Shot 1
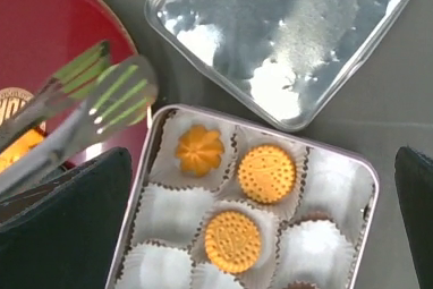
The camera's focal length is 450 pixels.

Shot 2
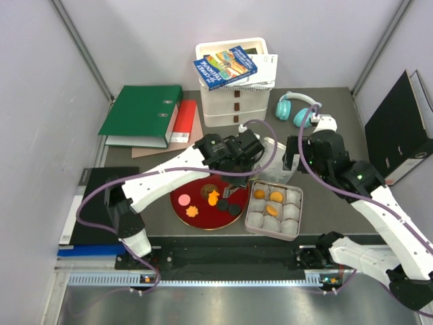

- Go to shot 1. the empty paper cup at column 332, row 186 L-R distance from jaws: Right 5.3 cm
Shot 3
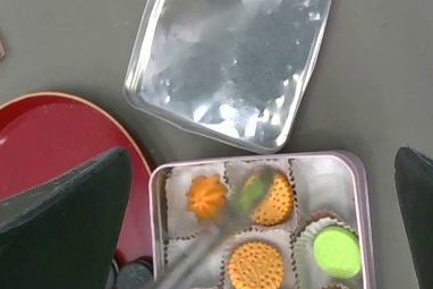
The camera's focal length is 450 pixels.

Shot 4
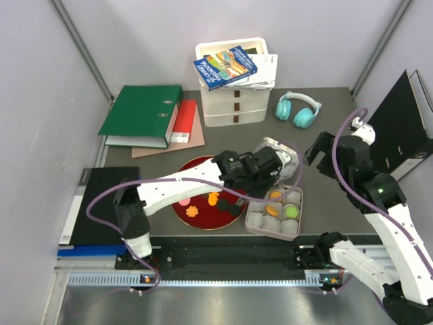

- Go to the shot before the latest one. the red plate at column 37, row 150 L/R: Left
